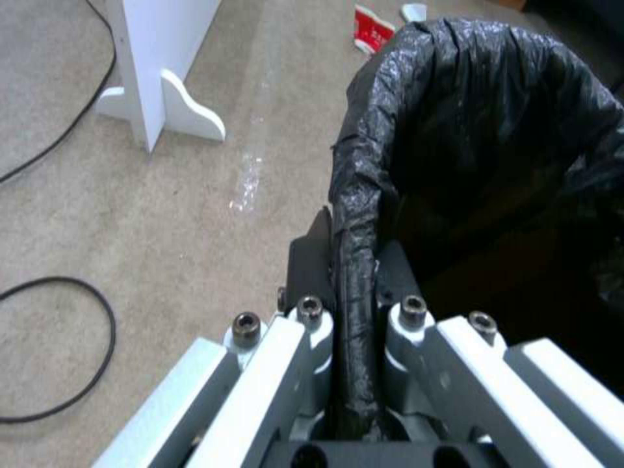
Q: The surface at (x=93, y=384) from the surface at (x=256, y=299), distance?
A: About 256 millimeters.
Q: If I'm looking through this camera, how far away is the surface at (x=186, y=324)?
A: About 524 millimeters.
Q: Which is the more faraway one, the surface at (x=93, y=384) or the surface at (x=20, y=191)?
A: The surface at (x=20, y=191).
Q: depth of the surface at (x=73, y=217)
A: About 578 millimeters.
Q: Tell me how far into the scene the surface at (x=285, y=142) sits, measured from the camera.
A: About 812 millimeters.
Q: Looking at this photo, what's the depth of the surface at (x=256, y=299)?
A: About 575 millimeters.
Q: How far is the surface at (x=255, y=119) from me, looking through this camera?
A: About 832 millimeters.
